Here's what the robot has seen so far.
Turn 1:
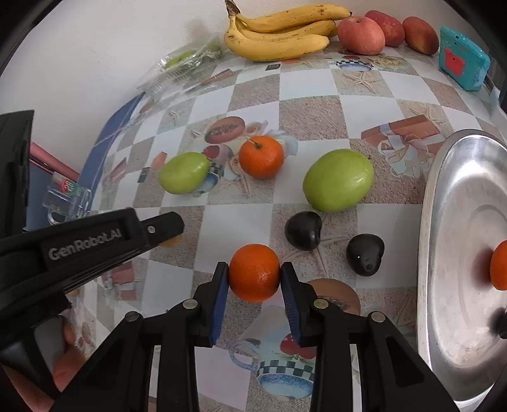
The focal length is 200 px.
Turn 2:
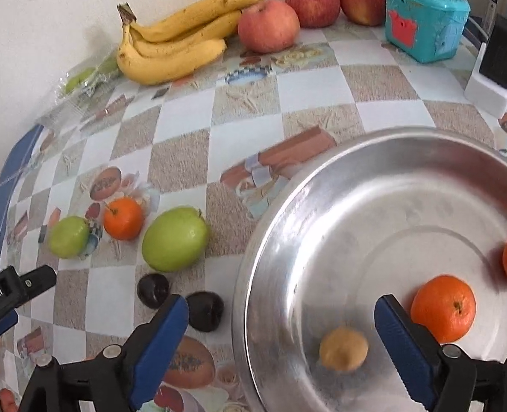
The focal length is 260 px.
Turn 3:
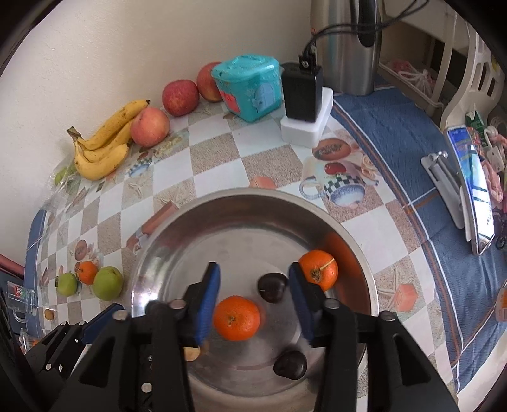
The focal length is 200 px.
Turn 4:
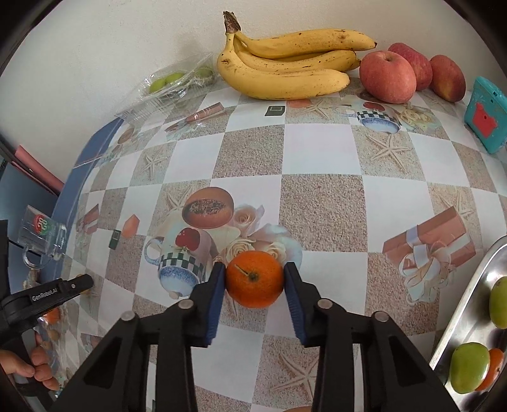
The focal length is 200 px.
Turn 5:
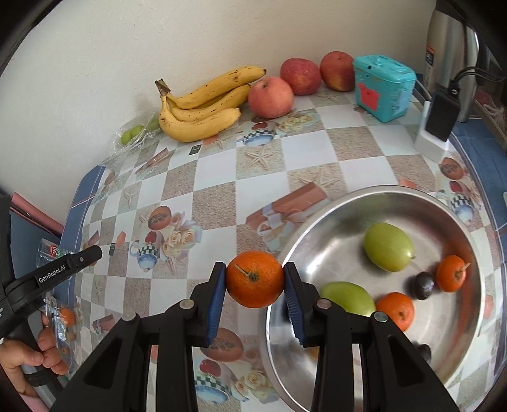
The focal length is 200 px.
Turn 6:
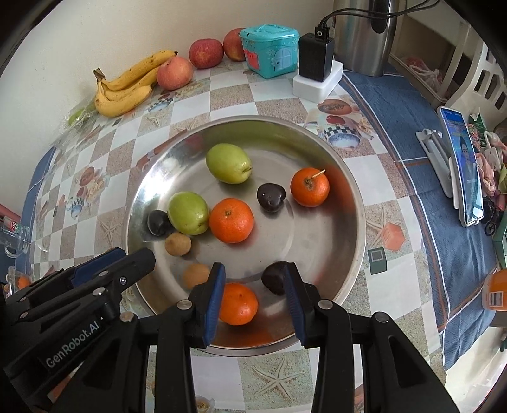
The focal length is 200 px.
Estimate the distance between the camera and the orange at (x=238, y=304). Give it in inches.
Maybe 5.6 in.
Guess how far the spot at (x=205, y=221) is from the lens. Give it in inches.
That's 6.9 in.
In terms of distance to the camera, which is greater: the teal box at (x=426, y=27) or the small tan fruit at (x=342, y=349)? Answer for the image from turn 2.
The farther one is the teal box.
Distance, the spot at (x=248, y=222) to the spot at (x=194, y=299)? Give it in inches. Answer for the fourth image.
Roughly 3.2 in.
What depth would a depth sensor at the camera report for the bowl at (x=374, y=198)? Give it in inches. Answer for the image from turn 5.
It's about 6.2 in away.
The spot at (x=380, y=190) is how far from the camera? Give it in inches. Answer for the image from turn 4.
The camera is 5.0 in from the spot at (x=380, y=190).
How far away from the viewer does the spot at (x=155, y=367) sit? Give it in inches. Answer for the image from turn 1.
Approximately 5.7 in.
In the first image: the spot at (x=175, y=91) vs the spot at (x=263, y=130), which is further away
The spot at (x=175, y=91) is the more distant one.
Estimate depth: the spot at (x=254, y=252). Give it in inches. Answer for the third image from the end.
Around 4.7 in.
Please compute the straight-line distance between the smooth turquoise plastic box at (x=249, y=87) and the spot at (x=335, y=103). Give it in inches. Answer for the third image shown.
~5.8 in
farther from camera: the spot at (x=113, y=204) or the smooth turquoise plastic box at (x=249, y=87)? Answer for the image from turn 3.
That's the spot at (x=113, y=204).
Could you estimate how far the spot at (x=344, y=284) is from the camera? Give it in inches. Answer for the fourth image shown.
I'd estimate 4.5 in.
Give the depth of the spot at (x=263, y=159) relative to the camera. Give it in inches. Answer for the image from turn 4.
Roughly 6.7 in from the viewpoint.
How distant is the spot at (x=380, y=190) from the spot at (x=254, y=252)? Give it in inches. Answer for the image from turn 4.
Roughly 4.3 in.
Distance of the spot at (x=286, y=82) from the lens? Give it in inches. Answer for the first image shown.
The camera is 7.6 in from the spot at (x=286, y=82).
